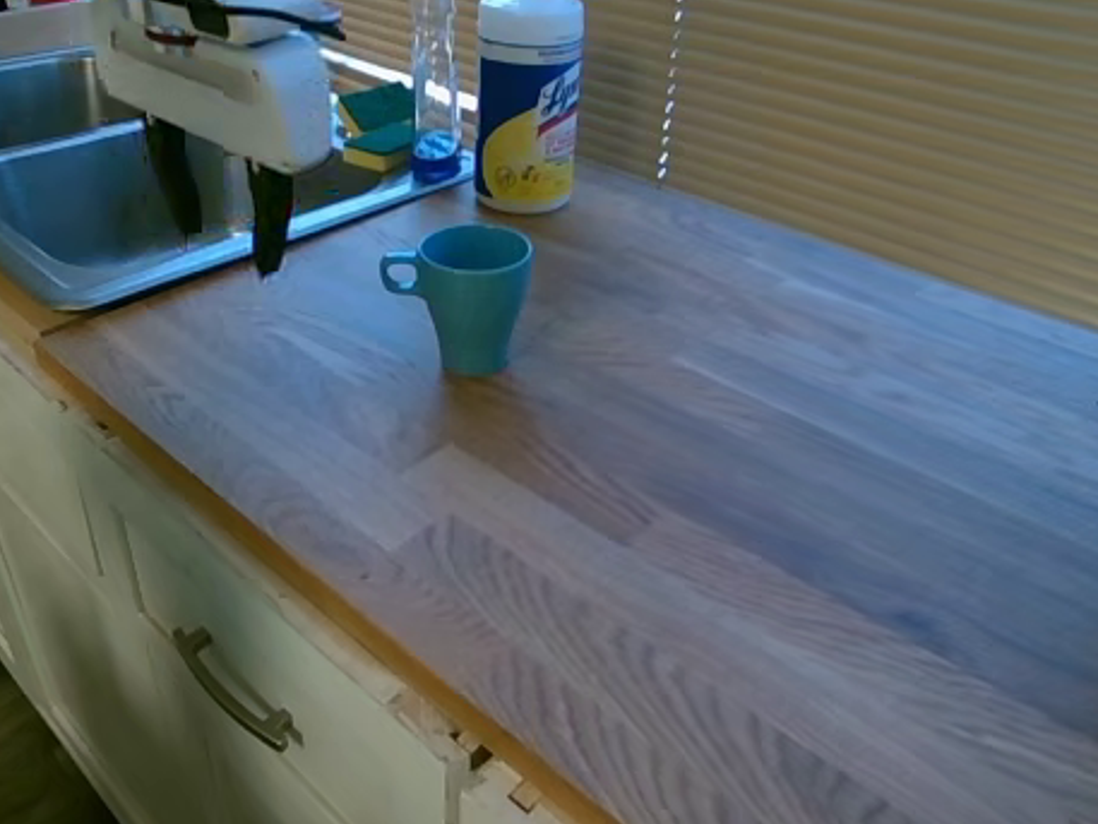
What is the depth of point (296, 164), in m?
0.560
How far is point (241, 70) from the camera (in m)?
0.553
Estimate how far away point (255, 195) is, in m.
0.610
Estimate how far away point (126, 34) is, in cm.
61.4
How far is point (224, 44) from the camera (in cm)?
53.3
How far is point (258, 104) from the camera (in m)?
0.553
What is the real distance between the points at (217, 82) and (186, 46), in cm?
2.7
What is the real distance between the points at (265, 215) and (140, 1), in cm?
14.5
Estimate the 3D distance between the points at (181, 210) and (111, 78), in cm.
9.9
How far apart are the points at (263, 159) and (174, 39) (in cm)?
8.5
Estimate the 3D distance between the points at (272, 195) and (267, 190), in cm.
0.7
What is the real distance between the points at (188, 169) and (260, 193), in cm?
9.8
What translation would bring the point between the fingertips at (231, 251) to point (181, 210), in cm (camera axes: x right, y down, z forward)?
-3.7, -3.0, 0.1
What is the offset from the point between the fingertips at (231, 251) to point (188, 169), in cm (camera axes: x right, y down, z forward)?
-2.9, -5.7, -0.8
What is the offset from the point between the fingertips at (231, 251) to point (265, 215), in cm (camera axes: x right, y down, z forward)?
3.7, -1.6, -6.7
